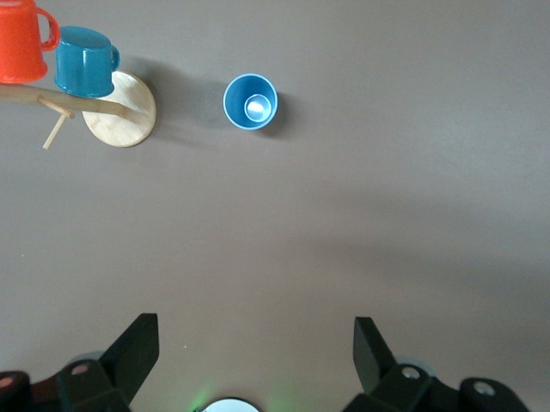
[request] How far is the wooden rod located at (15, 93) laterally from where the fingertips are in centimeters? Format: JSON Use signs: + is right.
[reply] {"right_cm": -27.3}
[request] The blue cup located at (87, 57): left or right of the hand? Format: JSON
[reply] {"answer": "left"}
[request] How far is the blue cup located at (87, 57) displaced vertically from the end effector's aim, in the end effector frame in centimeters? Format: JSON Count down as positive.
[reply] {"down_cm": -23.6}
